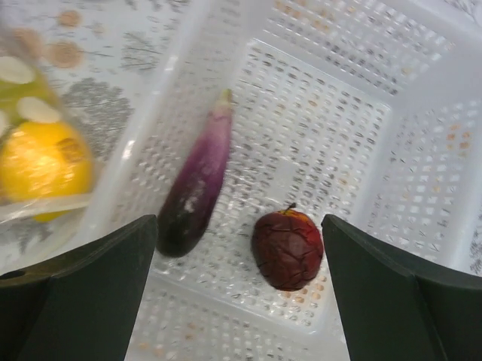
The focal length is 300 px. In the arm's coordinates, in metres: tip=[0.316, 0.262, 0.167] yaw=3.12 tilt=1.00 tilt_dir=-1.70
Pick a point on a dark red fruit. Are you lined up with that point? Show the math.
Dark red fruit: pixel (287, 244)
Spot straight below the gripper: (217, 220)
Gap right in the picture ≈ 0.055 m
Gap up in the picture ≈ -0.020 m
Picture right, in the arm's axes = (cos(yaw), sin(yaw)) = (cos(3.12), sin(3.12)) = (-1.000, 0.022)
Picture up, in the arm's axes = (-sin(yaw), cos(yaw)) = (-0.022, -1.000)
Move = gap right × picture right + gap up × picture up = 0.055 × (-1.000, 0.022) + (-0.020) × (-0.022, -1.000) = (-0.055, 0.021) m
Goal = tip + move = (0.316, 0.262) + (-0.055, 0.021) = (0.261, 0.283) m
Distance to move = √((-0.055)² + 0.021²) = 0.059 m
Lined up (within 0.02 m)? 0.059 ≥ 0.02, so no
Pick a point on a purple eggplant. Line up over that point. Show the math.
Purple eggplant: pixel (184, 214)
Spot straight below the gripper: (217, 220)
Gap right in the picture ≈ -0.030 m
Gap up in the picture ≈ 0.005 m
Picture right, in the arm's axes = (cos(yaw), sin(yaw)) = (cos(3.12), sin(3.12)) = (-1.000, 0.022)
Picture up, in the arm's axes = (-sin(yaw), cos(yaw)) = (-0.022, -1.000)
Move = gap right × picture right + gap up × picture up = -0.030 × (-1.000, 0.022) + 0.005 × (-0.022, -1.000) = (0.030, -0.006) m
Goal = tip + move = (0.316, 0.262) + (0.030, -0.006) = (0.346, 0.256) m
Distance to move = √(0.030² + (-0.006)²) = 0.031 m
Already lined up (within 0.02 m)? 0.031 ≥ 0.02, so no
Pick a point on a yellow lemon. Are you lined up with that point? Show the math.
Yellow lemon: pixel (46, 157)
Spot straight below the gripper: (217, 220)
Gap right in the picture ≈ -0.136 m
Gap up in the picture ≈ 0.048 m
Picture right, in the arm's axes = (cos(yaw), sin(yaw)) = (cos(3.12), sin(3.12)) = (-1.000, 0.022)
Picture up, in the arm's axes = (-sin(yaw), cos(yaw)) = (-0.022, -1.000)
Move = gap right × picture right + gap up × picture up = -0.136 × (-1.000, 0.022) + 0.048 × (-0.022, -1.000) = (0.135, -0.051) m
Goal = tip + move = (0.316, 0.262) + (0.135, -0.051) = (0.451, 0.211) m
Distance to move = √(0.135² + (-0.051)²) = 0.144 m
Lined up (within 0.02 m)? 0.144 ≥ 0.02, so no
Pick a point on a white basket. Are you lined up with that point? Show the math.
White basket: pixel (358, 92)
Spot straight below the gripper: (217, 220)
Gap right in the picture ≈ 0.155 m
Gap up in the picture ≈ 0.140 m
Picture right, in the arm's axes = (cos(yaw), sin(yaw)) = (cos(3.12), sin(3.12)) = (-1.000, 0.022)
Picture up, in the arm's axes = (-sin(yaw), cos(yaw)) = (-0.022, -1.000)
Move = gap right × picture right + gap up × picture up = 0.155 × (-1.000, 0.022) + 0.140 × (-0.022, -1.000) = (-0.158, -0.137) m
Goal = tip + move = (0.316, 0.262) + (-0.158, -0.137) = (0.158, 0.125) m
Distance to move = √((-0.158)² + (-0.137)²) = 0.209 m
Lined up (within 0.02 m)? 0.209 ≥ 0.02, so no
